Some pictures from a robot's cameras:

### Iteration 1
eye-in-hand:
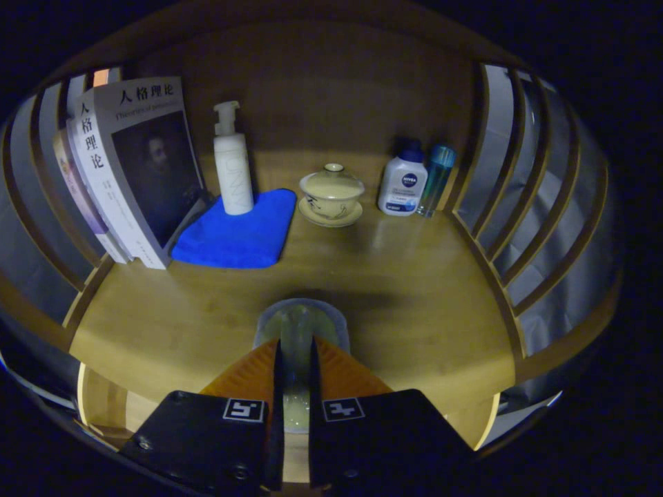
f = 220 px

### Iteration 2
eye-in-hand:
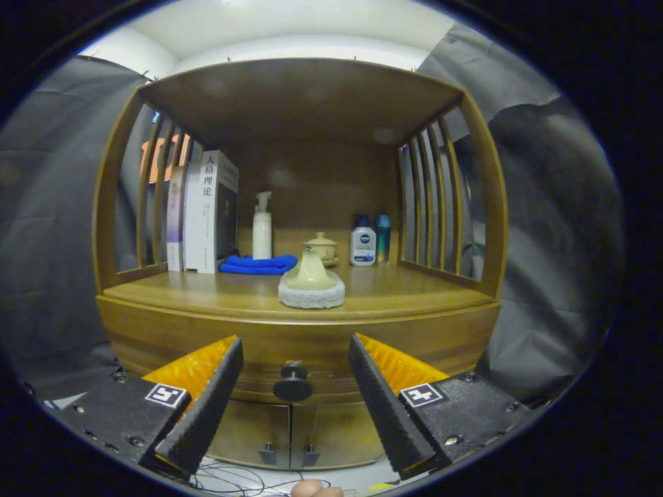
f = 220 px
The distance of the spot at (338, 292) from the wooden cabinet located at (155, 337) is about 21.7 cm.
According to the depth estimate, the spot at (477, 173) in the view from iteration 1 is 26.0 cm from the camera.
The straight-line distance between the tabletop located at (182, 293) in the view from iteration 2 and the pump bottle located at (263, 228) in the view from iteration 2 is 29.0 cm.
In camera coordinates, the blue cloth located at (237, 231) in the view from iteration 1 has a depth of 25.1 cm.
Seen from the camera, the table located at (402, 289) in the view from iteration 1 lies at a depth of 22.6 cm.
